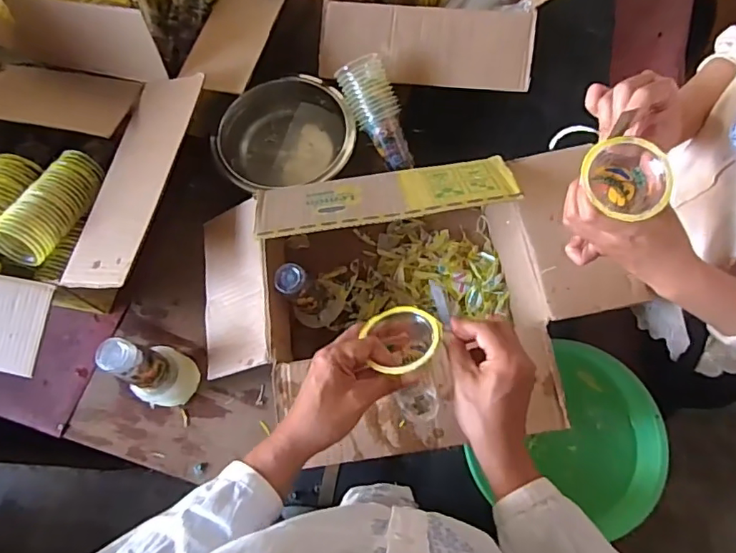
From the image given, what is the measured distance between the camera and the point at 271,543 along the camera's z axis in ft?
0.950

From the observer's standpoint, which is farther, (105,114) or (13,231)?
(105,114)

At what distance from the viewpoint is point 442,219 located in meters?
0.807

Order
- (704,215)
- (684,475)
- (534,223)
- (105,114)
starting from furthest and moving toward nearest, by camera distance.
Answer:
(684,475)
(105,114)
(534,223)
(704,215)

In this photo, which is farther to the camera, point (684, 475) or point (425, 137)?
point (684, 475)

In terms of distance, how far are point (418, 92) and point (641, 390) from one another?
574 millimetres

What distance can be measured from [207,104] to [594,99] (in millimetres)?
630

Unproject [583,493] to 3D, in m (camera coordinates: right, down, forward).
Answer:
(0.274, 0.276, 0.665)

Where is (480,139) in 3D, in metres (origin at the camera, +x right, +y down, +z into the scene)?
(0.198, -0.241, 0.917)

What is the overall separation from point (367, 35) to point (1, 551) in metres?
1.528

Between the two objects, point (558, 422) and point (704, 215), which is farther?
point (558, 422)

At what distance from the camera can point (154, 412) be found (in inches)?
29.31

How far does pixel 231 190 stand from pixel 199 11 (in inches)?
11.25

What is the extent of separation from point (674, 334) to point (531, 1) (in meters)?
0.527

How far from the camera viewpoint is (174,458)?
0.726 m

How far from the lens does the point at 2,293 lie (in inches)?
27.06

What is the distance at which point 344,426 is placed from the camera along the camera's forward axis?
43.9 cm

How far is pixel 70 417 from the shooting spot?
75.6 cm

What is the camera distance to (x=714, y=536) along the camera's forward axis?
1259 mm

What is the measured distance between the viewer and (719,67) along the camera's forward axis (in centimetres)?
56.5

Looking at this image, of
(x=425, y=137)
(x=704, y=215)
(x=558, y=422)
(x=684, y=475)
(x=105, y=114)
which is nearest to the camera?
(x=704, y=215)

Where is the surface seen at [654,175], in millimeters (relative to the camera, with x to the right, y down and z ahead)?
(248, -87, 451)

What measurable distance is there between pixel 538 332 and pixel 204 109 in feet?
2.097
